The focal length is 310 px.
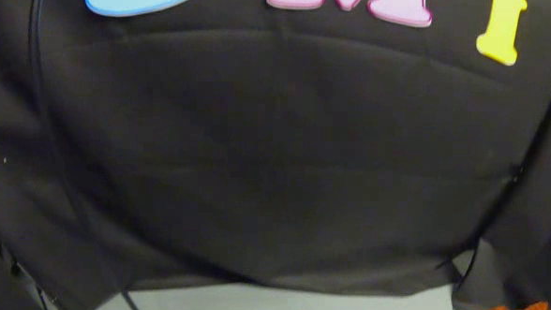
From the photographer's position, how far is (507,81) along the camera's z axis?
1.938 feet

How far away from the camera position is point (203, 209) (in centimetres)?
74.3

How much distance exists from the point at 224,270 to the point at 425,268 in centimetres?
74.9

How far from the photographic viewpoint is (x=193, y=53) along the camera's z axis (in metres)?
0.561

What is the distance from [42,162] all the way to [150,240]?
16.42 inches

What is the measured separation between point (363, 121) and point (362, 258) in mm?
521

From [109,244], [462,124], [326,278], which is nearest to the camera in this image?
[462,124]

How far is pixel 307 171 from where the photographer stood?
0.700 metres

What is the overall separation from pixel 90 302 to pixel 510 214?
160.7cm

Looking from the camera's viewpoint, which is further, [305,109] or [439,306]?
[439,306]

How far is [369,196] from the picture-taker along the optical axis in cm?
74.5

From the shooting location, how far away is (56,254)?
724 millimetres

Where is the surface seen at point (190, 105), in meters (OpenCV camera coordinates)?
(-0.176, -0.126, 0.612)

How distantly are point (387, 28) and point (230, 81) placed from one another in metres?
0.345

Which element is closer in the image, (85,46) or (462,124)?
(85,46)

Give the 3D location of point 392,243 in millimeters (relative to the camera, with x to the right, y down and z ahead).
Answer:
(369, 299, 848)

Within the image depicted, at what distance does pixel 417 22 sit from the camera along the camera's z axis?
53.6cm

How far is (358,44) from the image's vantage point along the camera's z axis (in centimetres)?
56.2

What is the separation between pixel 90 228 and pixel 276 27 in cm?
77.2

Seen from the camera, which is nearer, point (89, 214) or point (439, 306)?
point (89, 214)

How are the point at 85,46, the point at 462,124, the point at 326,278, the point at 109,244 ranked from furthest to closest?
the point at 326,278, the point at 109,244, the point at 462,124, the point at 85,46

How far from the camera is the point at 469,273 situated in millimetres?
932

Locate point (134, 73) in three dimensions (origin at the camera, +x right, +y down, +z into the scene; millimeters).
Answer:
(-289, -212, 565)
